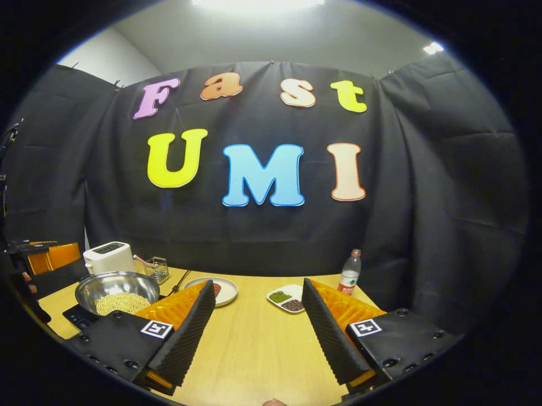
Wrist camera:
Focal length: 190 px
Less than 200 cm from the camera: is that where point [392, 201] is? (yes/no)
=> yes
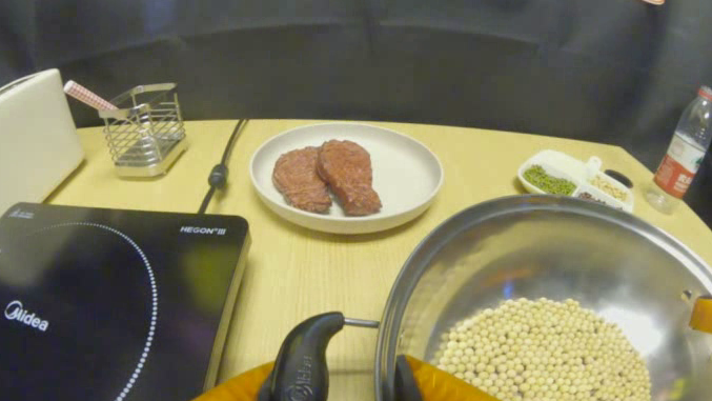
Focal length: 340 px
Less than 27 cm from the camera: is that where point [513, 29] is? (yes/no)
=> no
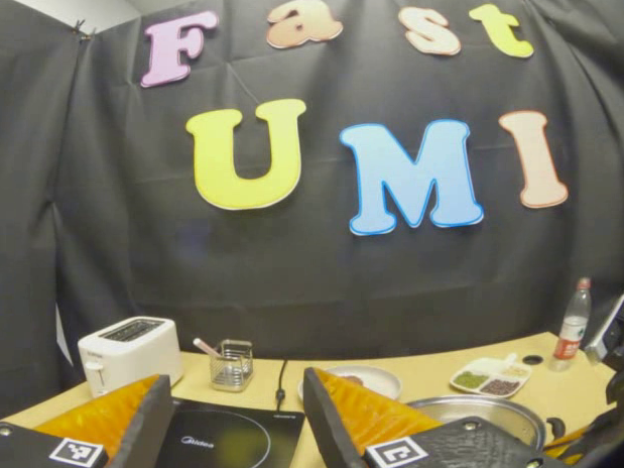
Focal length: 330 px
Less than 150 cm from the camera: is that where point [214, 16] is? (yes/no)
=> yes
